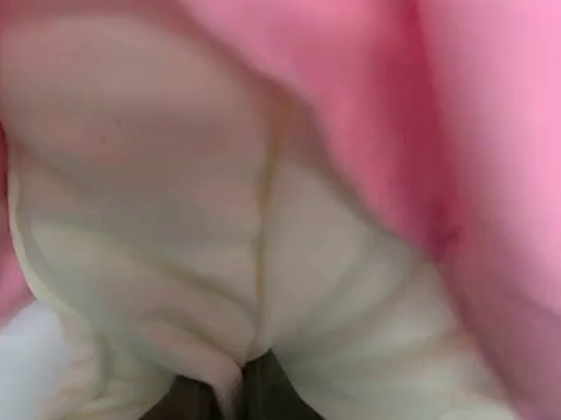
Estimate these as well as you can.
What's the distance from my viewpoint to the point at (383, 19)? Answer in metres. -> The camera is 0.106 m from the point at (383, 19).
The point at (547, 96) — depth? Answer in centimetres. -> Somewhere near 9.7 cm.
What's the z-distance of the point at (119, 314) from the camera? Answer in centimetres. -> 12.8 cm or so.
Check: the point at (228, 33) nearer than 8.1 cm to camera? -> No.
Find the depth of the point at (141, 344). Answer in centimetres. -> It's 12.6 cm away.
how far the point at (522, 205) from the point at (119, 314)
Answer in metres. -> I'd say 0.081 m.
